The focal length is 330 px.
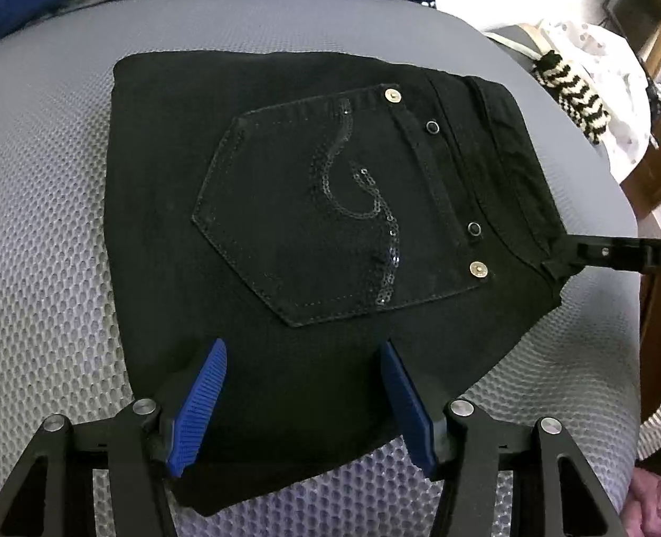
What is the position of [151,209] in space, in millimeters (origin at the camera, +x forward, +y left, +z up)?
(126, 78, 26)

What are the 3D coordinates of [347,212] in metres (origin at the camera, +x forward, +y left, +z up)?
(0.148, -0.008, 0.026)

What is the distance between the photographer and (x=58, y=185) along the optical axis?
0.449 ft

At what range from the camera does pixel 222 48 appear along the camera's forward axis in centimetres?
22.9

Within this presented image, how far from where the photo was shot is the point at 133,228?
12.2 cm

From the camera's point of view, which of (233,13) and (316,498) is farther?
(233,13)

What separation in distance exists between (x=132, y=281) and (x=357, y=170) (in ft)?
0.384

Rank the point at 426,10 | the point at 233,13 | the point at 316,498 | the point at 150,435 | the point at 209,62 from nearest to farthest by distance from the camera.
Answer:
the point at 150,435, the point at 316,498, the point at 209,62, the point at 233,13, the point at 426,10

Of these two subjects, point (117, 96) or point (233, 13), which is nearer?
point (117, 96)

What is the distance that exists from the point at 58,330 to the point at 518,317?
0.752 ft

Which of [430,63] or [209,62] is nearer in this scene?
[209,62]

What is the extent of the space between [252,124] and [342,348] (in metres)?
0.116

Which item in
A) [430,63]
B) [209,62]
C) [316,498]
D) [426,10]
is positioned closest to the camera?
[316,498]

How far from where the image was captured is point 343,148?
15.9 cm

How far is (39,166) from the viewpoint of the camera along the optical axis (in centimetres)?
13.6

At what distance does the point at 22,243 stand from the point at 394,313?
0.196 metres

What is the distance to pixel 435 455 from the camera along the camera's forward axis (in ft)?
0.211

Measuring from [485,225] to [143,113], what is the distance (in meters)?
0.188

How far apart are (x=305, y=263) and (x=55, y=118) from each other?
21.4 centimetres

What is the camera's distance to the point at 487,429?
0.218 ft

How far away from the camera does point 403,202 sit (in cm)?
15.8

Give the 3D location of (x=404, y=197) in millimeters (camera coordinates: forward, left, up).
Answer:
(159, -37, 35)

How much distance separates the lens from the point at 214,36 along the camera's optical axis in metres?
0.238
